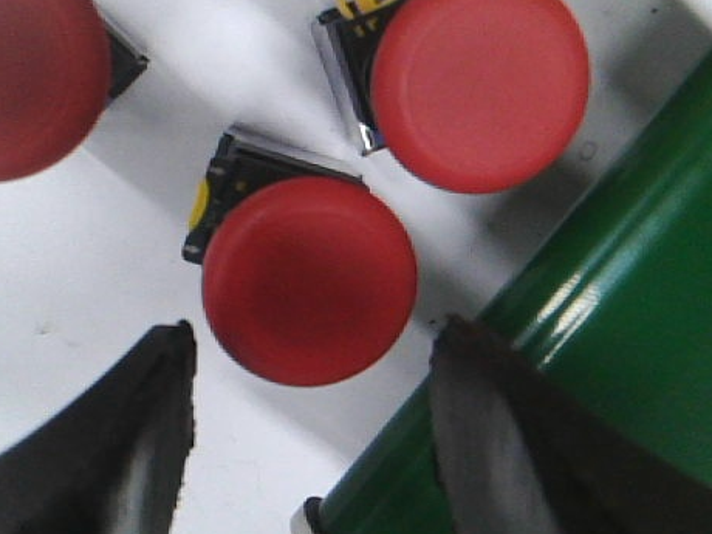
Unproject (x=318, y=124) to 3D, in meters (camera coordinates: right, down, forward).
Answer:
(-0.010, -0.038, 0.199)

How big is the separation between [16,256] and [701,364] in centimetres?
16.2

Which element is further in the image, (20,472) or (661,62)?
(661,62)

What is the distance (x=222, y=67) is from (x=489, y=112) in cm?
8.7

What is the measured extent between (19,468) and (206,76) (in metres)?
0.13

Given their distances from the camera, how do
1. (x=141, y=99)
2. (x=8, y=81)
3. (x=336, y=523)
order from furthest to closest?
(x=141, y=99) > (x=336, y=523) > (x=8, y=81)

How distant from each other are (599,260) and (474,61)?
0.05 m

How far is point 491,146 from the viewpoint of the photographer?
0.13m

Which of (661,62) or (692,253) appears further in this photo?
(661,62)

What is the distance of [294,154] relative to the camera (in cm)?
18.3

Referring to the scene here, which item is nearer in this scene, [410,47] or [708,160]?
[410,47]

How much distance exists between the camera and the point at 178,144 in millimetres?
193

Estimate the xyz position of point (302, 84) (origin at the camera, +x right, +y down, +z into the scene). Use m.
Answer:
(-0.014, -0.048, 0.195)

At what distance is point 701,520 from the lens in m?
0.07

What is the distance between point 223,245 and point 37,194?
86mm

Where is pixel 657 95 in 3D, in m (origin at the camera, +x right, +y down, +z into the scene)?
(0.084, -0.048, 0.215)

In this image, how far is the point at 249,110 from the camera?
0.19m

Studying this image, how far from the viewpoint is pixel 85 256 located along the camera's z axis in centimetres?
19.7

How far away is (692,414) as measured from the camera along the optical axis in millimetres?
163

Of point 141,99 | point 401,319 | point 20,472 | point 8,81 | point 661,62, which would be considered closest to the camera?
point 20,472

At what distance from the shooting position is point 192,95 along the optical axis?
0.624 feet

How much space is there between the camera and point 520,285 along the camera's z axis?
158 millimetres

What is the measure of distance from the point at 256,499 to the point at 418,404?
8.9cm
